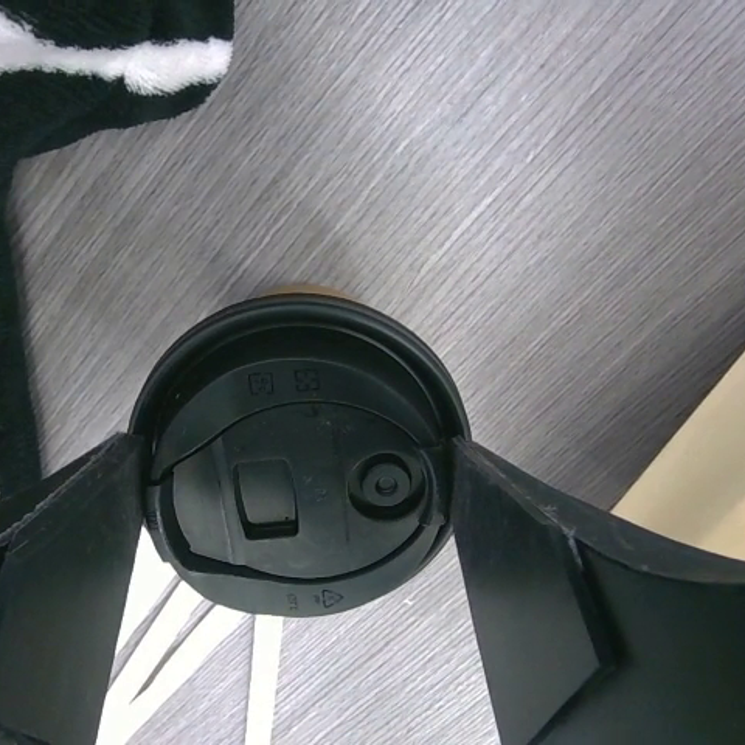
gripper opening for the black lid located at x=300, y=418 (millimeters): 79
